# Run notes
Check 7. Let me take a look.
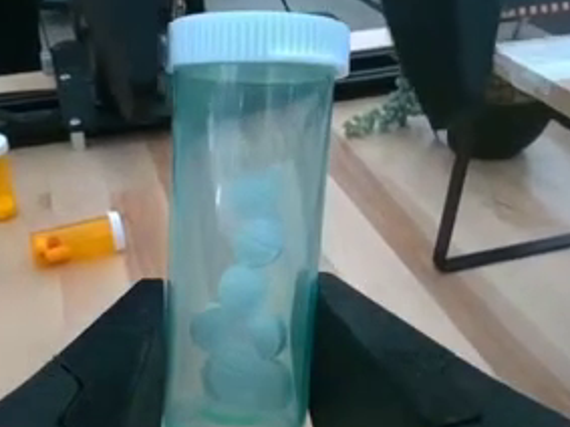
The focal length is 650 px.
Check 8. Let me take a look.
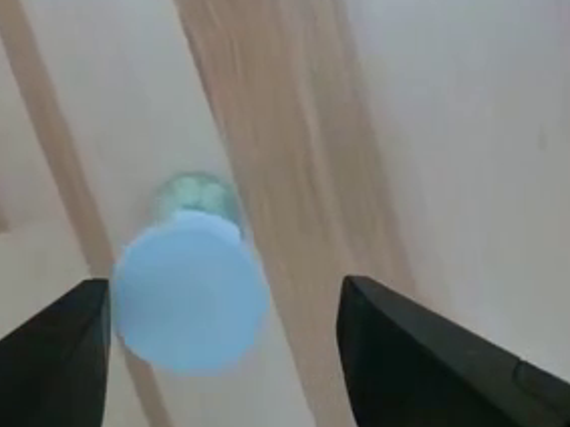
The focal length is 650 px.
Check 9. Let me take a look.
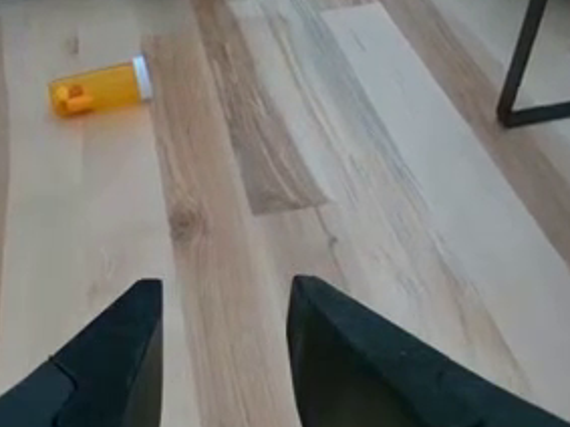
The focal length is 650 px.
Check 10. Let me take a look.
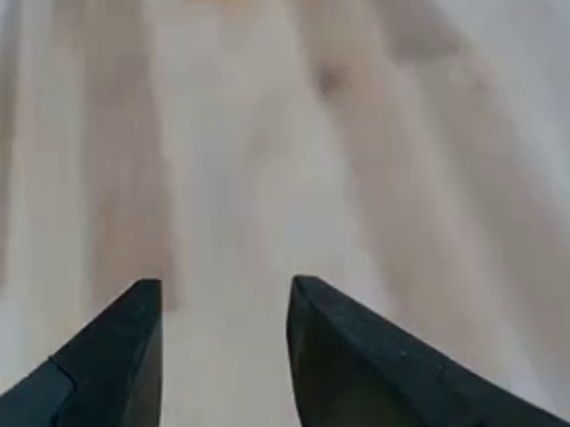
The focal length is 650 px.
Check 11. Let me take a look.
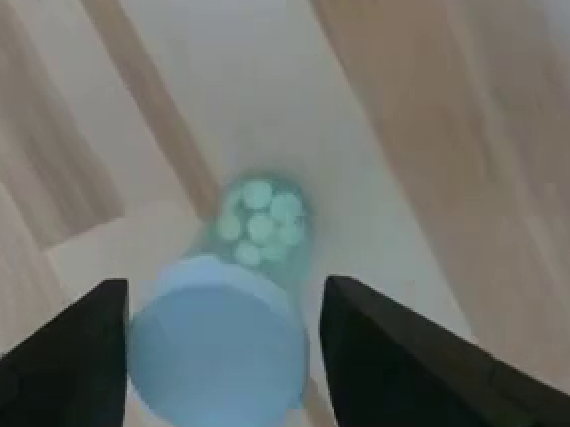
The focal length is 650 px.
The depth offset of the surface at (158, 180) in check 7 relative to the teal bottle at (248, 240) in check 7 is 42.4 centimetres.
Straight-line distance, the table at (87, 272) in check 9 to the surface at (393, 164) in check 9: 17.5 centimetres.
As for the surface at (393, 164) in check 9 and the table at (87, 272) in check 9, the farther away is the surface at (393, 164) in check 9.
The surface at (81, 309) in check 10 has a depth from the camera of 30.5 centimetres.
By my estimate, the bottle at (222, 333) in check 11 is 9.5 centimetres from the camera.
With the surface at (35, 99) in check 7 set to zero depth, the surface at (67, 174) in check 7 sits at -8.0 centimetres.
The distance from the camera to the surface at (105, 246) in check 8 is 16.7 centimetres.
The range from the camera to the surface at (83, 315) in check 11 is 8.5 centimetres.
